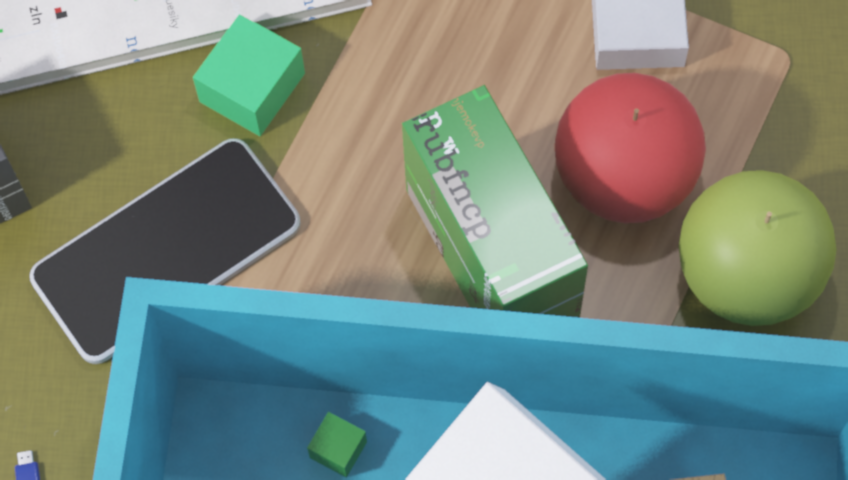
The 3D distance between the block @ [337, 444] and the plug @ [26, 467] comes to 16.8 cm.
Between the phone @ [166, 242] and point [658, 162], the distance is 27.4 cm.
Looking through the camera, the phone @ [166, 242] is about 114.3 cm away.
